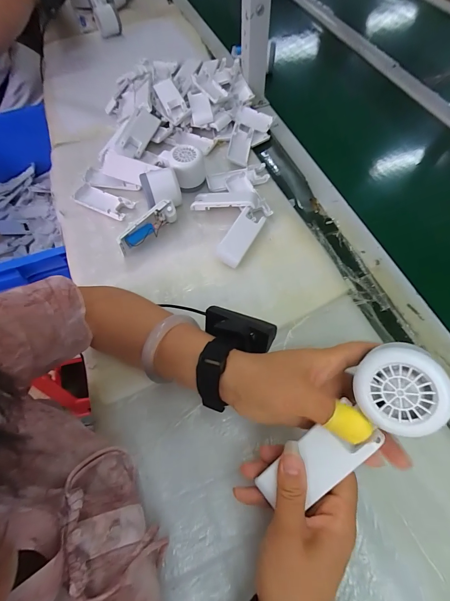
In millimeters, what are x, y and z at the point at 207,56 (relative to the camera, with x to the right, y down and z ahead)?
(-41, -577, 691)

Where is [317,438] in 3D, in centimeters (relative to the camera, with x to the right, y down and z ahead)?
(7.2, 10.7, 22.6)

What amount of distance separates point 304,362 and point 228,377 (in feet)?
0.209

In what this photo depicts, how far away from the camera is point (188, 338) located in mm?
277

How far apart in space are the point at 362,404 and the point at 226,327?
0.129 meters

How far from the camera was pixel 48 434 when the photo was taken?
0.243m

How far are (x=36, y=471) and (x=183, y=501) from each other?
0.480ft

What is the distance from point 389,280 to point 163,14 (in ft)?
3.349

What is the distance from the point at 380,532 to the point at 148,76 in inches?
32.55

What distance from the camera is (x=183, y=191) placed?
501 mm

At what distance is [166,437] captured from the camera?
325 millimetres

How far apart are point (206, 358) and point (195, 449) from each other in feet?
0.430

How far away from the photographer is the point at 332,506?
0.216 metres

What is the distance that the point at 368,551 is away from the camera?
0.271 metres

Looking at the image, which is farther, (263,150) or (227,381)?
(263,150)

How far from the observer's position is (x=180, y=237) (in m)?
0.454

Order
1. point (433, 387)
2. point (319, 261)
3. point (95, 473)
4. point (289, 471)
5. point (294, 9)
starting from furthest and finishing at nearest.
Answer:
point (294, 9), point (319, 261), point (95, 473), point (289, 471), point (433, 387)

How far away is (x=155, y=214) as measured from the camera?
1.429 feet

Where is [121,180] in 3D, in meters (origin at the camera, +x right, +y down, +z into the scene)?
(-0.176, -0.204, 0.498)

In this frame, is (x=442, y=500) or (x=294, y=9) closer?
(x=442, y=500)

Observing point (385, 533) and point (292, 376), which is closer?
point (292, 376)

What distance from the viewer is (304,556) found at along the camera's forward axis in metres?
0.197

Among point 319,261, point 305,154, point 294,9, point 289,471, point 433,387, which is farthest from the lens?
point 294,9
